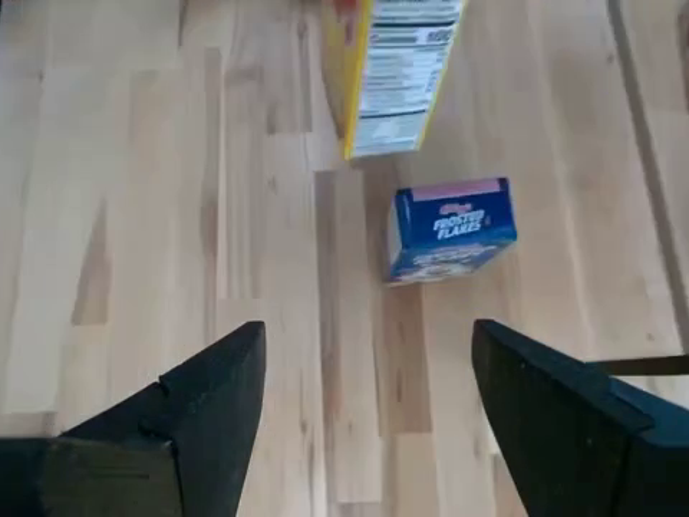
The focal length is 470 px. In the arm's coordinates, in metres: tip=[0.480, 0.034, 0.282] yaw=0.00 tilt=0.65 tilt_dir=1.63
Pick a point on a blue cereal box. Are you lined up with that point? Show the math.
Blue cereal box: at (451, 220)
Spot straight below the gripper: (358, 381)
Gap right in the picture ≈ 0.056 m
Gap up in the picture ≈ 0.090 m
Picture right, in the arm's axes = (cos(yaw), sin(yaw)) = (cos(0.00), sin(0.00)) = (1.000, 0.000)
Picture up, in the arm's axes = (-sin(yaw), cos(yaw)) = (0.000, 1.000)
Move = gap right * picture right + gap up * picture up = 0.056 * (1.000, 0.000) + 0.090 * (0.000, 1.000) = (0.056, 0.090) m
Goal = tip + move = (0.480, 0.034) + (0.056, 0.090) = (0.536, 0.124) m
Length of the move = sqrt(0.056^2 + 0.090^2) = 0.106 m
Lined up (within 0.02 m)? 0.106 >= 0.02, so no
